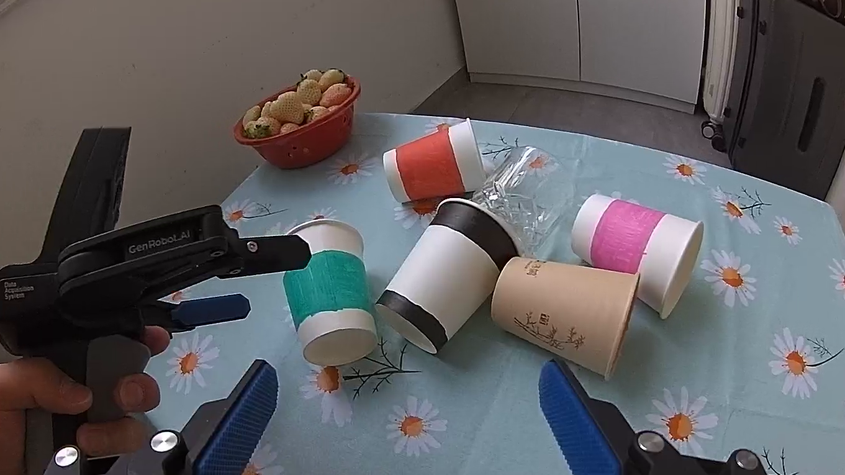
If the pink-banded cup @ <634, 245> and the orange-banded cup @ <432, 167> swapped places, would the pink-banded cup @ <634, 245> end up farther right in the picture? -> No
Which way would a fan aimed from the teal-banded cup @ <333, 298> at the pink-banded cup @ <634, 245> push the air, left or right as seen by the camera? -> Right
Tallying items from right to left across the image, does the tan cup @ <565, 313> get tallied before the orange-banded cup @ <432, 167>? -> Yes
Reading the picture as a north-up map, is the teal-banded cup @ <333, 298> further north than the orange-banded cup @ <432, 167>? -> No
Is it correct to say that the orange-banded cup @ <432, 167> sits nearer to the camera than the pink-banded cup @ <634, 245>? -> No
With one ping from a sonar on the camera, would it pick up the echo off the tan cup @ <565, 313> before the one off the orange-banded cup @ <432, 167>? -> Yes
